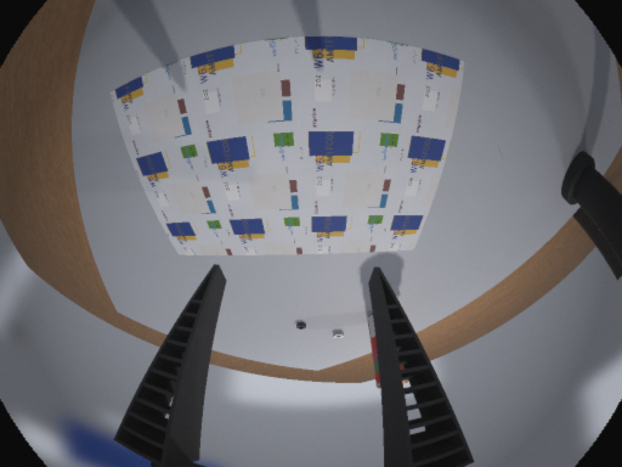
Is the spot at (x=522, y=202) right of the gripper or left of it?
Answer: right
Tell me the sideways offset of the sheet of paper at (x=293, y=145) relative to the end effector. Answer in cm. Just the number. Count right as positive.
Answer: -0.5
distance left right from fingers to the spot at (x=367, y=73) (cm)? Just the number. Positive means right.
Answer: 4.8
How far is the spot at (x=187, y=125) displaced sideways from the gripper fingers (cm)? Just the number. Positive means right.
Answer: -9.1
